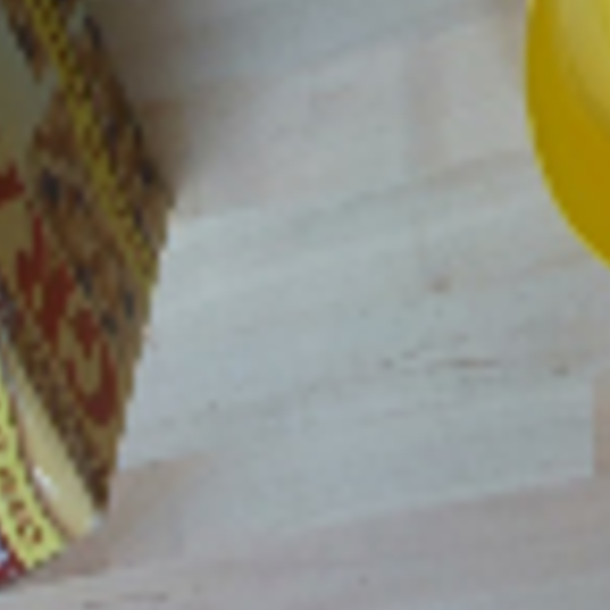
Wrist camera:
| camera depth of the surface at x=196, y=538 | 421 millimeters |
| sensor-to-surface at x=447, y=305 distance | 374 millimeters |
| the surface at x=196, y=580 compared to the surface at x=271, y=12, nearer | the surface at x=271, y=12 |
| measured depth of the surface at x=45, y=605 | 437 millimeters |
